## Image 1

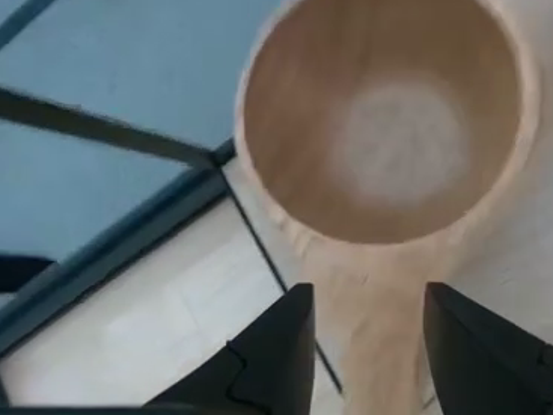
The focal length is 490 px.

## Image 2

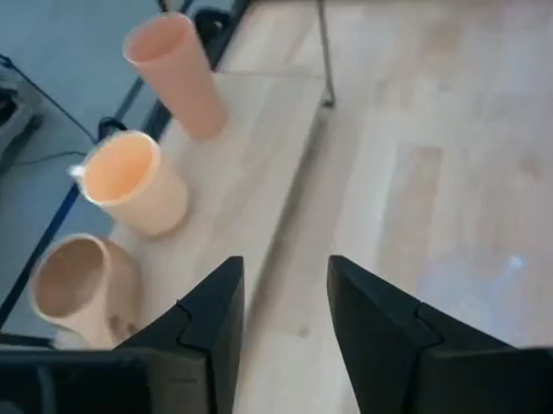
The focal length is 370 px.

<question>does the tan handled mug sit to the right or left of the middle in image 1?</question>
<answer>right</answer>
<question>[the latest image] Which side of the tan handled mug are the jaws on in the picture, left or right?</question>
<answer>right</answer>
